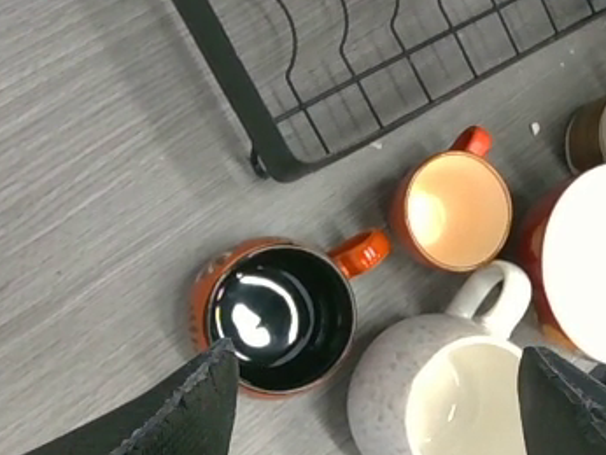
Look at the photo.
Operator: Measure how far the black-inside mug at 275,317 and pixel 421,202 are from each other. (in centimetres) Just the number.
Robot: 9.9
